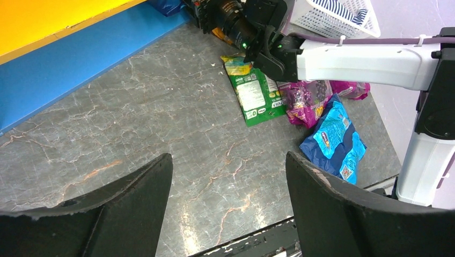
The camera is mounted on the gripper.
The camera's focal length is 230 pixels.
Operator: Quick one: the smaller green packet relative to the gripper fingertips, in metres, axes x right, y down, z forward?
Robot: 0.054, -0.109, 0.360
